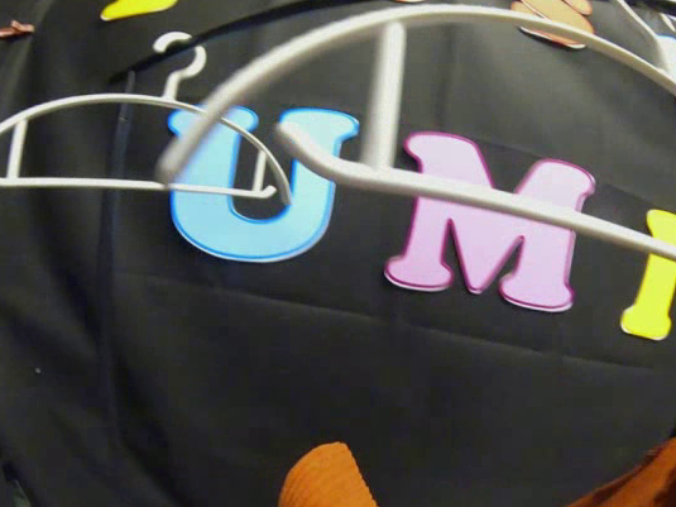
### Give the 3D distance separating point <177, 39> and point <439, 444>. Give it in centimeters. Format: JSON
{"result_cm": 77.5}

### I want to know how far point <647, 292> is from the camera. Give it in centimeters. Format: JSON
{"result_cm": 55.1}

### From the camera, how far is point <436, 478> in centimeters? Format: JSON
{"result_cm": 62.6}

### what depth is point <77, 459> at
Give it in centimeters. Format: JSON
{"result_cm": 71.7}

### How far are point <418, 168> and point <436, 478> from each other in centimeters? Format: JSON
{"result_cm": 63.0}

### How far back from the lens is point <177, 39> in centimeters? Format: JSON
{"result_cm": 33.3}

